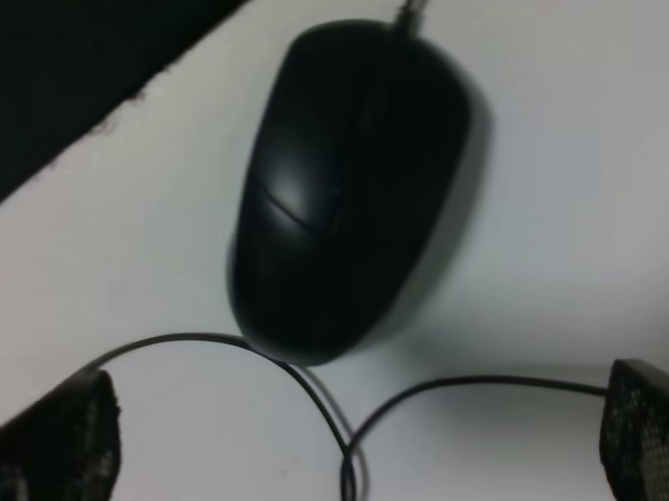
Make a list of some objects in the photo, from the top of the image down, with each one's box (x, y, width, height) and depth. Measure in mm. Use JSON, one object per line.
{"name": "black fabric mat", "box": [0, 0, 245, 201], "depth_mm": 204}
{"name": "black computer mouse", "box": [229, 21, 241, 344], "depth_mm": 176}

